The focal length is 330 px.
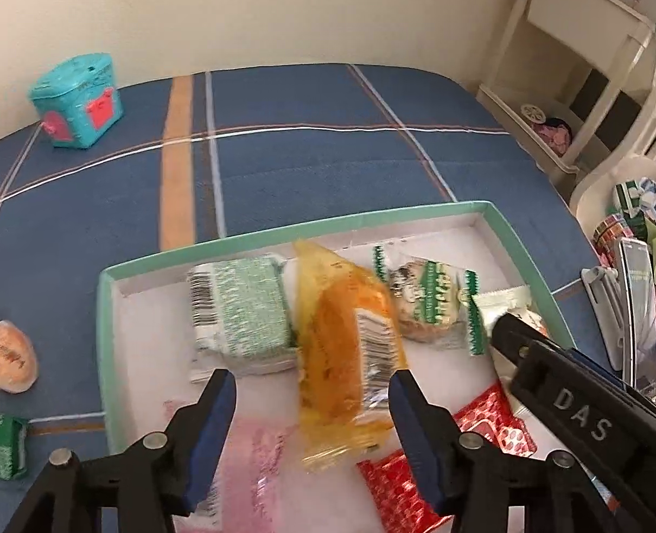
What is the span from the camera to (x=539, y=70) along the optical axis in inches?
18.87

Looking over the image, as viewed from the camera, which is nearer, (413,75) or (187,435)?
(187,435)

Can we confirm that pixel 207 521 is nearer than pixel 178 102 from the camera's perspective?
Yes

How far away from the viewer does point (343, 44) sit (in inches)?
15.31

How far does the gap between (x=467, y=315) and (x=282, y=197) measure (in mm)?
156

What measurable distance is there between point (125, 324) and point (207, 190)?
0.12m

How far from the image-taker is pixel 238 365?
16.2 cm

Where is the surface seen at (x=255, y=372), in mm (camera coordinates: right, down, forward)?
(-39, 57, 170)

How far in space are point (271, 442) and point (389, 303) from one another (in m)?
0.09

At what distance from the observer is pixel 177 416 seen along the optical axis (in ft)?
0.26

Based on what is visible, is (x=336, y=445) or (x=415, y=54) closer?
(x=336, y=445)

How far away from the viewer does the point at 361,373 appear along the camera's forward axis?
130mm

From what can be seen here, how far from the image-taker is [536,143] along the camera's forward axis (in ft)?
1.32

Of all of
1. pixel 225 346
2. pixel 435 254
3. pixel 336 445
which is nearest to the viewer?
pixel 336 445

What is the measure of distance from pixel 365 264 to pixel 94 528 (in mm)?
207

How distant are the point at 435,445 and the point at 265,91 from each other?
37.2 centimetres

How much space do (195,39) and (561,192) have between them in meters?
0.54

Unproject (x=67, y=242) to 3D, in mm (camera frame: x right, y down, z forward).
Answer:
(-200, -23, 199)

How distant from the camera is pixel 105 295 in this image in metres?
0.16

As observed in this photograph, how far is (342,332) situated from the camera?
143 millimetres

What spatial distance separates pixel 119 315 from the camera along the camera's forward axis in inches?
6.78

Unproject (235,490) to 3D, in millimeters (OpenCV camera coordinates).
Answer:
(-37, 92, 111)

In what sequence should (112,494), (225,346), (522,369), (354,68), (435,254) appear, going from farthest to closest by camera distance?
1. (354,68)
2. (435,254)
3. (225,346)
4. (522,369)
5. (112,494)
